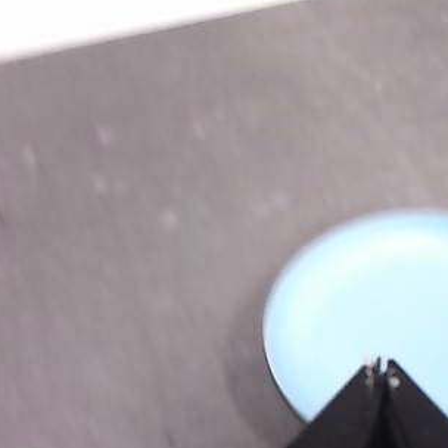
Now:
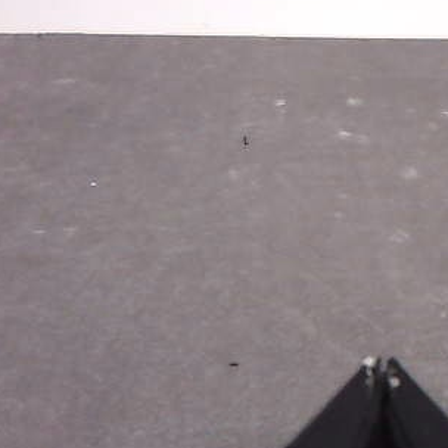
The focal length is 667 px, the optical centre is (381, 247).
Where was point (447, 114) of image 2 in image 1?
[199, 131]
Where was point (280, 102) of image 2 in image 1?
[30, 153]
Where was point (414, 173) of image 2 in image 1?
[173, 218]
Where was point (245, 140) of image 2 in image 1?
[1, 217]
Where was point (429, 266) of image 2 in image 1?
[193, 329]
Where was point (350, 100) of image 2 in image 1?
[102, 134]
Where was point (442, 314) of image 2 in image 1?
[207, 381]
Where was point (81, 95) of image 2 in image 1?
out of view
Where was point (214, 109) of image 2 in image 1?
out of view
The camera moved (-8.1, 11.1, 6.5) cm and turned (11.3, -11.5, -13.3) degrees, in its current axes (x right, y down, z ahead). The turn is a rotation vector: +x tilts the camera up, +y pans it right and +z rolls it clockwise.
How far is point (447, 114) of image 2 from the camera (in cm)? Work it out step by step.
Same point in image 1: (199, 131)
Lens distortion: small
Without the rotation = (199, 131) rotated by (-11.3, 11.5, 13.3) degrees = (353, 243)
Disparity in y = 243 - 114 = 129 px
Pixels from centre = 243 - 247 = -4 px
Depth = (focal length * move down - pixels from centre * move ahead) / disparity = (667 * 11.1 - (-4) * 6.5) / 129 = (7403.7 - (-26)) / 129 = 7429.7 / 129 = 57.6 cm
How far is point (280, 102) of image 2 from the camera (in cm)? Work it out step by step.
Same point in image 1: (30, 153)
Lens distortion: small
Without the rotation = (30, 153) rotated by (-11.3, 11.5, 13.3) degrees = (203, 230)
Disparity in y = 230 - 102 = 128 px
Pixels from centre = 230 - 247 = -17 px
Depth = (focal length * move down - pixels from centre * move ahead) / disparity = (667 * 11.1 - (-17) * 6.5) / 128 = (7403.7 - (-110.5)) / 128 = 7514.2 / 128 = 58.7 cm
